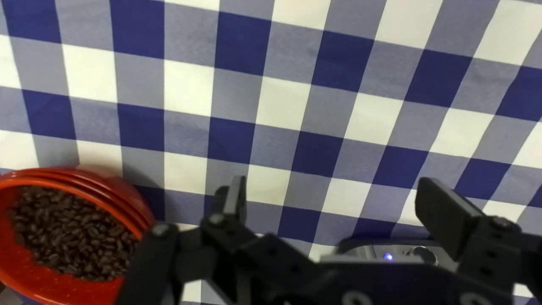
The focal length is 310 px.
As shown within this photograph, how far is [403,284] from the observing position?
88 mm

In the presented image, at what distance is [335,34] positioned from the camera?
0.243 metres

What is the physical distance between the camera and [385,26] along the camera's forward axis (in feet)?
0.786

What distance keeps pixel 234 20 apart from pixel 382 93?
0.136 meters

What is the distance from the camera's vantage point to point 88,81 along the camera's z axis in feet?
0.866

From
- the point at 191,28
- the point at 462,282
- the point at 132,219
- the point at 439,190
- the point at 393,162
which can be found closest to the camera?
the point at 462,282

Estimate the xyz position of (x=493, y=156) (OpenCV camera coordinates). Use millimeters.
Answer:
(209, 3, 295)

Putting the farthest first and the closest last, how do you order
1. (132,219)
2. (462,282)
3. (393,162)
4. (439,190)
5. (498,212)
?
1. (498,212)
2. (393,162)
3. (132,219)
4. (439,190)
5. (462,282)

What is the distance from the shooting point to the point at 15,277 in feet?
1.030

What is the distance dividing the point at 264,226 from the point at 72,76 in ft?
0.754

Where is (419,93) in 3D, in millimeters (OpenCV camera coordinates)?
(125, -51, 265)

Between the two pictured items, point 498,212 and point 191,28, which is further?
point 498,212

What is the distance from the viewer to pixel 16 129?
0.287 m

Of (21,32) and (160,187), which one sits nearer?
(21,32)

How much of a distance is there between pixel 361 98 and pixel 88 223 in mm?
290

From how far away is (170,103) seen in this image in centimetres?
27.3

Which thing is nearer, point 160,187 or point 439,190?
point 439,190

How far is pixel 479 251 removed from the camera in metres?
0.093

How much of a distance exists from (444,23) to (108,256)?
378 mm

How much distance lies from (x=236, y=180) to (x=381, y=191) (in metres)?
0.211

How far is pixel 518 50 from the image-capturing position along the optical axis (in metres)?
0.247

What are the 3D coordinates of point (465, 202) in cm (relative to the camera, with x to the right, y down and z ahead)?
(8.1, 2.1, 13.1)

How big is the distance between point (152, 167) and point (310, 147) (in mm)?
156
